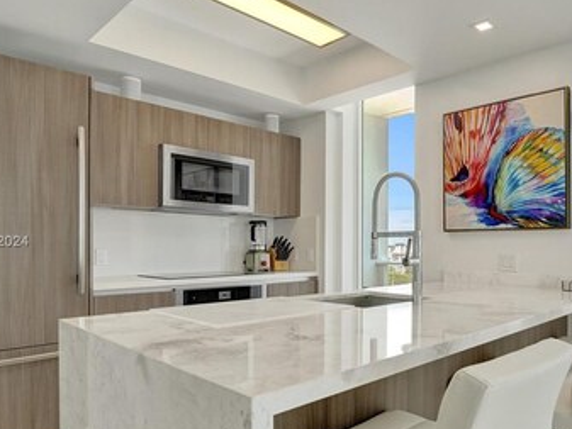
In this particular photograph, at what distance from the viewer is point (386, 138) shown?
433cm

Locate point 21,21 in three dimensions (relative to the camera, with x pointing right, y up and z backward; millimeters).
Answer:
(-1348, 999, -2733)

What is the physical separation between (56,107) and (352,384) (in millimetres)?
2632

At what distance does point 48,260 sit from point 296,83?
7.71ft

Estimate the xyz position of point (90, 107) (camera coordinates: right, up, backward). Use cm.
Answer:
(-115, 64, -308)

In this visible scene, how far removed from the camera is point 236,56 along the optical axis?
3700 mm

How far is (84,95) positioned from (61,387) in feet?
6.76

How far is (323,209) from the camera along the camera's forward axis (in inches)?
165

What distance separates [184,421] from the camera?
2.92 ft

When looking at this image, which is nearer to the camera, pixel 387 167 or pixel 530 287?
pixel 530 287

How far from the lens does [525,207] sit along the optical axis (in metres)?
2.57

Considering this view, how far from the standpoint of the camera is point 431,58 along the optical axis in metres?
2.86

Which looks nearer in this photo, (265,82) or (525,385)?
(525,385)

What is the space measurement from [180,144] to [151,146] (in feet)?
0.73

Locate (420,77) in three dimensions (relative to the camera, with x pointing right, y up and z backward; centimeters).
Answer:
(95, 95, -318)

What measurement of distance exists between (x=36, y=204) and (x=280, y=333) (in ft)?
6.78

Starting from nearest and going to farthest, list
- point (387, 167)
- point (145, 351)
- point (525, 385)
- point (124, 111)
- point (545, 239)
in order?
point (525, 385), point (145, 351), point (545, 239), point (124, 111), point (387, 167)

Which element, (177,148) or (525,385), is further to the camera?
(177,148)

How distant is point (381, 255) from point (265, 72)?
181cm

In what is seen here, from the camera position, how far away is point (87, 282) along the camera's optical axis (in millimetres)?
2890

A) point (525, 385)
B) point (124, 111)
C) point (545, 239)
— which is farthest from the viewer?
point (124, 111)

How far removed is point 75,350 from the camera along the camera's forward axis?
1.33m

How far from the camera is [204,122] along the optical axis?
148 inches
